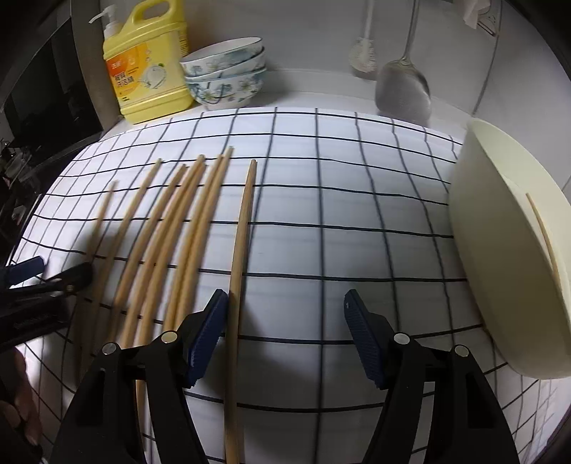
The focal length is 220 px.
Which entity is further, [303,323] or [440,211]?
[440,211]

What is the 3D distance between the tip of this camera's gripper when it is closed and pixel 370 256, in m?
0.063

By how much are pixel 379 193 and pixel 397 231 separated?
0.129ft

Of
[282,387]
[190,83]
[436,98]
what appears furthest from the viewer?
[436,98]

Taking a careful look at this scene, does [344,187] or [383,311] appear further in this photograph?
[344,187]

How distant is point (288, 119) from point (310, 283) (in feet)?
0.617

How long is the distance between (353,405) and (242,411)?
59mm

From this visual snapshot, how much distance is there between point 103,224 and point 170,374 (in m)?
0.179

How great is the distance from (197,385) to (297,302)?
7.6 cm

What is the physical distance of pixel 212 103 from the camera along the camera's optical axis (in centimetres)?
24.0

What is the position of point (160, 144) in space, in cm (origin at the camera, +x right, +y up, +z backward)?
(-15.2, 11.9, -21.3)

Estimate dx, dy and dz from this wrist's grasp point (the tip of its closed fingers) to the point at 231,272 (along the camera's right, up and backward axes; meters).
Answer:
(-0.035, 0.018, -0.002)

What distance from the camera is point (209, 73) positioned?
19.4cm

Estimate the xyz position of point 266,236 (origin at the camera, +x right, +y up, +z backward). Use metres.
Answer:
(-0.014, 0.004, -0.148)

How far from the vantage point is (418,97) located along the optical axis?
223mm

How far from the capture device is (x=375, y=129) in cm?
21.5

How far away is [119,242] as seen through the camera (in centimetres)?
14.2

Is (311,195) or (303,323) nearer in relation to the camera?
(303,323)

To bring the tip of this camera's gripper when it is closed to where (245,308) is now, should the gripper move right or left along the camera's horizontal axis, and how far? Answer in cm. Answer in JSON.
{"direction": "left", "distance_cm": 2.5}

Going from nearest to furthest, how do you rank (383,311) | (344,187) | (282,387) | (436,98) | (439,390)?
(439,390), (282,387), (383,311), (344,187), (436,98)

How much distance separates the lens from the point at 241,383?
0.097 m

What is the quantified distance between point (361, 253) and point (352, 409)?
0.325 ft

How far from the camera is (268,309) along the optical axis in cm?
12.1

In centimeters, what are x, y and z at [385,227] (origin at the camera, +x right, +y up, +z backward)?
(7.4, 1.2, -15.3)

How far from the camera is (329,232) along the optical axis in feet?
0.491

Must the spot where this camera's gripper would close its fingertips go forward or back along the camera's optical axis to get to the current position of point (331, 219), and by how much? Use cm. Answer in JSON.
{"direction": "forward", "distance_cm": 2.7}

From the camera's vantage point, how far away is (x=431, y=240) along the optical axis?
0.484 ft
